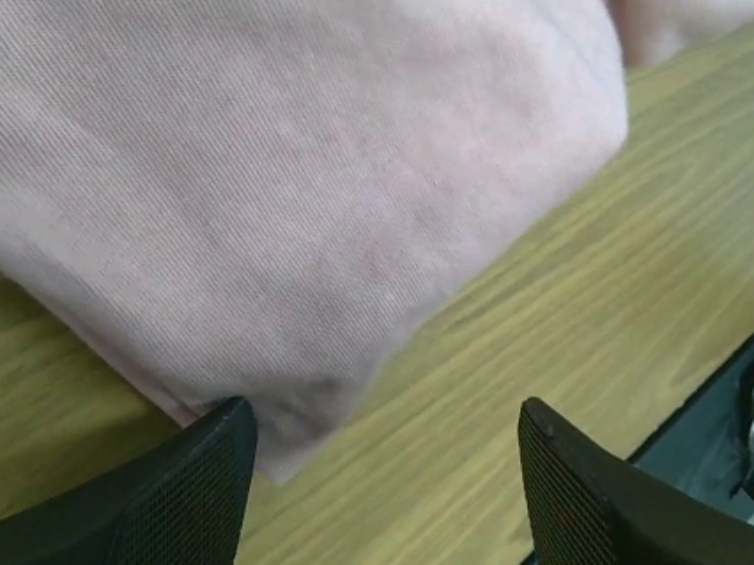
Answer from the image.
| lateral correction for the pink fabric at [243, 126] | Left. |
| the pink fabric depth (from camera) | 11 centimeters. |
